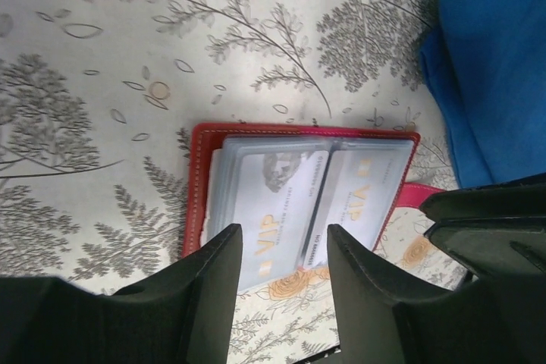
- If the blue cloth at pixel (515, 53) is the target, which direction of camera turn would correct the aim, left or right?
= right
- Swinging the camera right or left would put the blue cloth at pixel (515, 53) farther from the centre of view. Which is it?
= left
